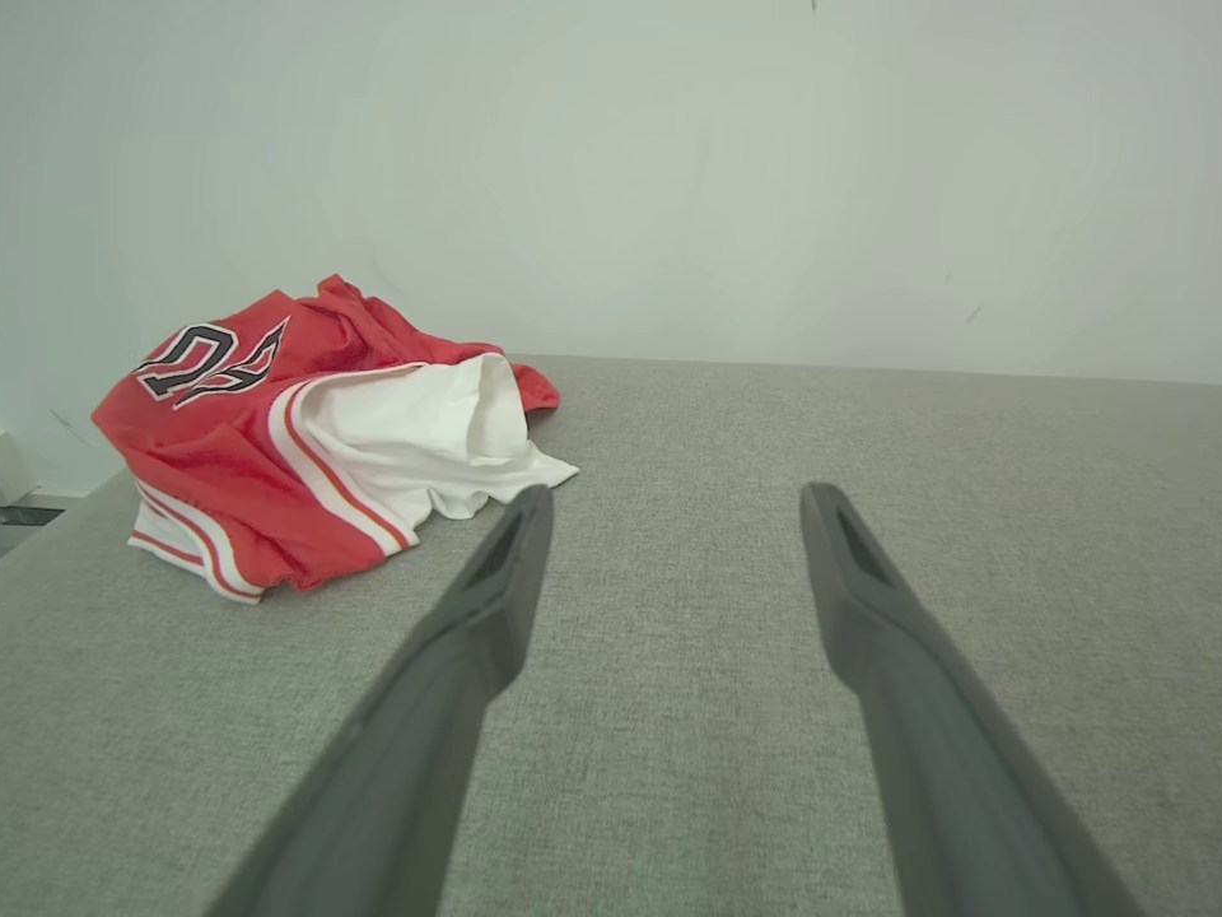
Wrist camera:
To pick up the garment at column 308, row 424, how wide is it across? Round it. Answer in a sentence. From the image, the width of the garment at column 308, row 424 is estimated at 16 cm.
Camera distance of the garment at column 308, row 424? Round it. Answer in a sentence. Relative to the camera, the garment at column 308, row 424 sits at a depth of 26 cm.
